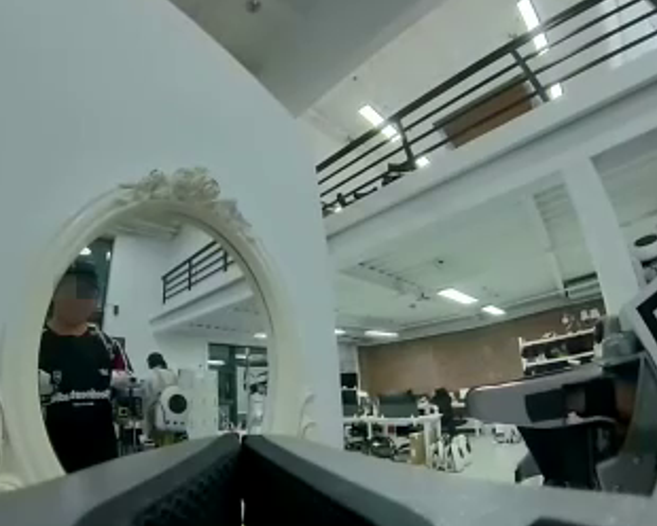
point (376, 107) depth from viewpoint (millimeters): 5131
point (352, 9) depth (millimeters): 3549
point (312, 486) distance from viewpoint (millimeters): 73
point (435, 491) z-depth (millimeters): 70
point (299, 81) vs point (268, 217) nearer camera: point (268, 217)
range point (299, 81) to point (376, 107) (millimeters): 1360
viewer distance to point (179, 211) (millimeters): 562
